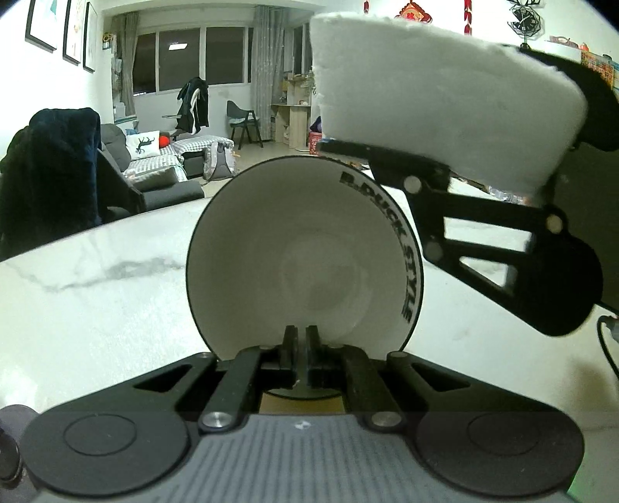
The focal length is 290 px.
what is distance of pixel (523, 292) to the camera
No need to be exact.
I'd estimate 13 centimetres.
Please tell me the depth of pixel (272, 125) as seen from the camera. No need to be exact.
461 centimetres, roughly.
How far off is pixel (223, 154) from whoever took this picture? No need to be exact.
It's roughly 286 centimetres from the lens.
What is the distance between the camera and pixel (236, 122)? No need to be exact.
It's 398 centimetres away.
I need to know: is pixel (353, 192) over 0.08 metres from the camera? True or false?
true
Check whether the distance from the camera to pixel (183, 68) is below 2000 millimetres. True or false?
false
